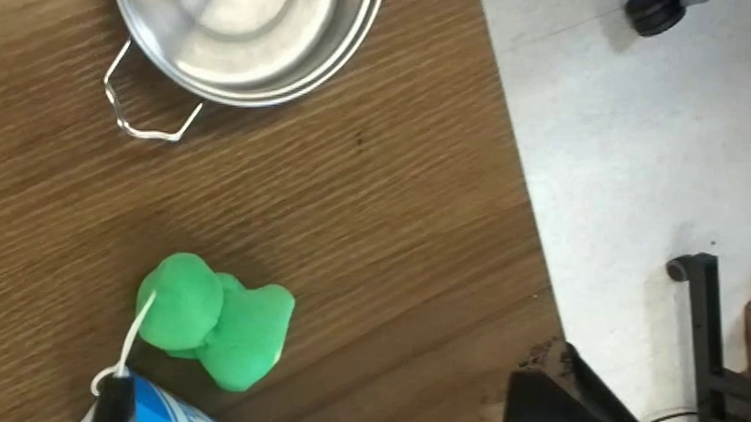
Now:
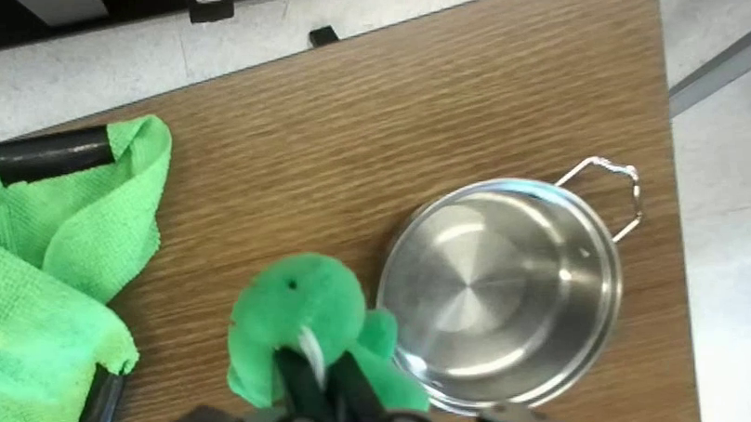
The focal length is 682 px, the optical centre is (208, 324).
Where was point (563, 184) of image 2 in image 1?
out of view
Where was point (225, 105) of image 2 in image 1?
out of view
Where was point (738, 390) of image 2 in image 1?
[581, 212]
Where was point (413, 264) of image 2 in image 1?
out of view
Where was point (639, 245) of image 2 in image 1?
out of view
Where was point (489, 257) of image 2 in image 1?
out of view
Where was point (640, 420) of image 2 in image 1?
[447, 112]
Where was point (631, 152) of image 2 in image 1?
out of view
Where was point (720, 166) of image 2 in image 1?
out of view
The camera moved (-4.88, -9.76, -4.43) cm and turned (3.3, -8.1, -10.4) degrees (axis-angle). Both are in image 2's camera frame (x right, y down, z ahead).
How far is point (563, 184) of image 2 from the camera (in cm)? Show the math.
Match in image 1: out of view, so can't triangulate
Estimated depth ≈ 29.6 cm
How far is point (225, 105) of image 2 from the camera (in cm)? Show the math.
Match in image 1: out of view, so can't triangulate
Estimated depth ≈ 29.0 cm
